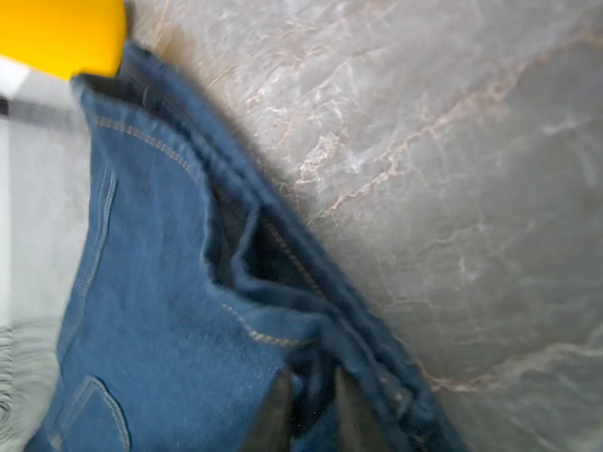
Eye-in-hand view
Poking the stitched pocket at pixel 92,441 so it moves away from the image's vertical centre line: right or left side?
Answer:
right
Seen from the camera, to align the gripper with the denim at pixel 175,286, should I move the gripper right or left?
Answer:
left
